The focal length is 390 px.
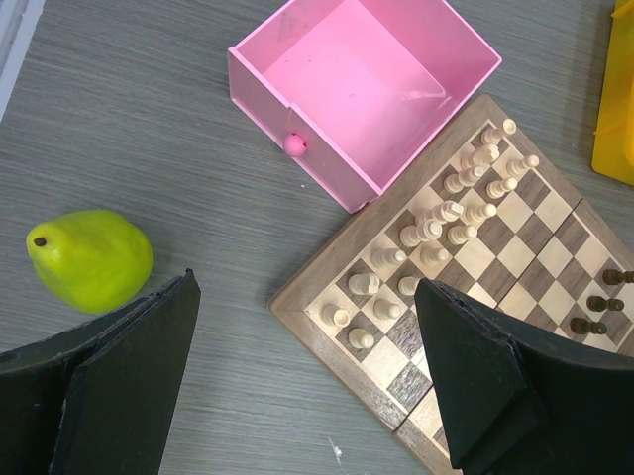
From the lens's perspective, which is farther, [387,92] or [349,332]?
[387,92]

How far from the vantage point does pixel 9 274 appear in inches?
11.27

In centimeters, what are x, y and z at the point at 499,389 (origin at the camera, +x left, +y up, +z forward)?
(-4.2, -3.4, 8.9)

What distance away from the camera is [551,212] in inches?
14.32

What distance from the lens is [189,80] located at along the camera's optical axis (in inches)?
13.08

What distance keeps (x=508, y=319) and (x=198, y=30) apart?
0.350m

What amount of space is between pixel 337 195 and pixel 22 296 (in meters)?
0.256

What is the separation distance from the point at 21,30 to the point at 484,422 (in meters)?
0.415

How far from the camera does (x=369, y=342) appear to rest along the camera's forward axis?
0.287m

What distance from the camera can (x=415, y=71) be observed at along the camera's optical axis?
14.78 inches

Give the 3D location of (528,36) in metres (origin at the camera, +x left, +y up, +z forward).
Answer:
(-0.227, 0.219, 0.414)

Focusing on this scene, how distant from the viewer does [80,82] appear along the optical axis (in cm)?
31.3

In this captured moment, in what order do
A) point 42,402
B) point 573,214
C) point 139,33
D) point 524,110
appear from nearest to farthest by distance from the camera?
point 42,402
point 139,33
point 573,214
point 524,110

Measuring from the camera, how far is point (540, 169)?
0.367 m

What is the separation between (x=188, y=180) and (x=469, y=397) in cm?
27.9

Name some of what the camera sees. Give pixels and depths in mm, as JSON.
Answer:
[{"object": "pink square box", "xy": [376, 79], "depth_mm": 366}, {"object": "green pear", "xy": [89, 259], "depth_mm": 231}]

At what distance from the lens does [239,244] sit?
32.4 centimetres

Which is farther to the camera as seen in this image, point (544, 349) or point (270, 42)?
point (270, 42)
